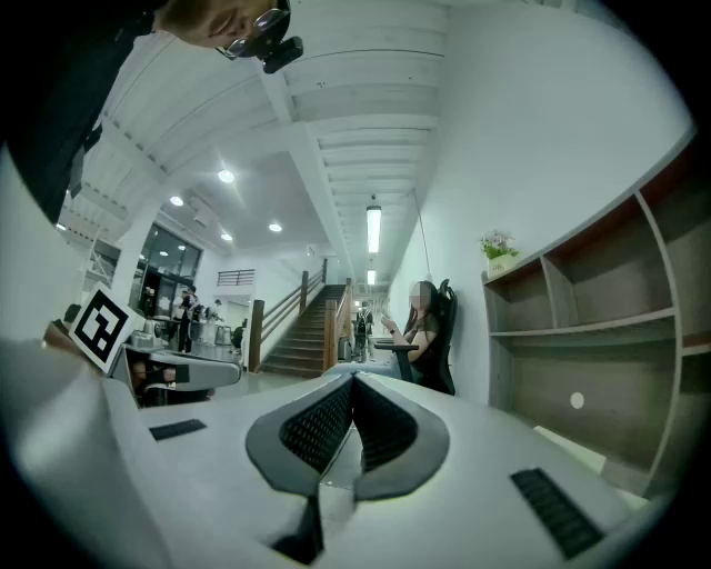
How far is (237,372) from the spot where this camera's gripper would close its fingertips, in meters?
0.154

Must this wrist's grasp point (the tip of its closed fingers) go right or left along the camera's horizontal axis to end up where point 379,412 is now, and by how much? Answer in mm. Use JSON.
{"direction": "right", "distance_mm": 21}

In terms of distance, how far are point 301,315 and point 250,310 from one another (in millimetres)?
1068

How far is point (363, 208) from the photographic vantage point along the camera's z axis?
2.516m

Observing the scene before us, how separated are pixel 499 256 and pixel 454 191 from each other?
0.793m

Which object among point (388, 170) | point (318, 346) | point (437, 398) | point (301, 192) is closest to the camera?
point (437, 398)

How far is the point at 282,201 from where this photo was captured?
238.5 cm

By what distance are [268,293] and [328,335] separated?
5.339 ft

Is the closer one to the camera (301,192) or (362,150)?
(362,150)

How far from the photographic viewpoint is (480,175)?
71.5 centimetres

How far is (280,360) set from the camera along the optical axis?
8.595 feet

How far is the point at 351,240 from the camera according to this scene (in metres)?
3.368

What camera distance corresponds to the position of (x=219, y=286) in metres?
3.673

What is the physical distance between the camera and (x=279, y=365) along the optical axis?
2576 millimetres

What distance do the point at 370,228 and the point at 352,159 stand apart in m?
0.986

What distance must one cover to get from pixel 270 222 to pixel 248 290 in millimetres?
1877

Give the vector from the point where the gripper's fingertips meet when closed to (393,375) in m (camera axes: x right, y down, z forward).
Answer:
(0.237, 0.476, 0.823)

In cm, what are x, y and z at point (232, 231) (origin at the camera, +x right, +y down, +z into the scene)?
(-261.0, -118.0, 300.8)

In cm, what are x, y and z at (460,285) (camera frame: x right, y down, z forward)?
(73.6, -1.5, 106.5)

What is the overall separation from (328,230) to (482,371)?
2.679 meters

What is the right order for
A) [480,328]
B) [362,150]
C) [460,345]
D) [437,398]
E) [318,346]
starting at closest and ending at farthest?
1. [437,398]
2. [480,328]
3. [460,345]
4. [362,150]
5. [318,346]

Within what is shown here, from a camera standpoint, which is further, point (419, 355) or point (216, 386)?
point (419, 355)

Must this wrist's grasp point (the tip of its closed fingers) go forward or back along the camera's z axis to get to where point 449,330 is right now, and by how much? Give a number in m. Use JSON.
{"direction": "forward", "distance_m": 0.821}

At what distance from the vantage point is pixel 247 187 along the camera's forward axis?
6.700 feet

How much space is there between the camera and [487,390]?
2.164 ft

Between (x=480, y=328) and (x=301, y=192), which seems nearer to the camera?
(x=480, y=328)

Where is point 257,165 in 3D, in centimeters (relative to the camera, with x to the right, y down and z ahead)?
(-128.0, -159.1, 171.4)
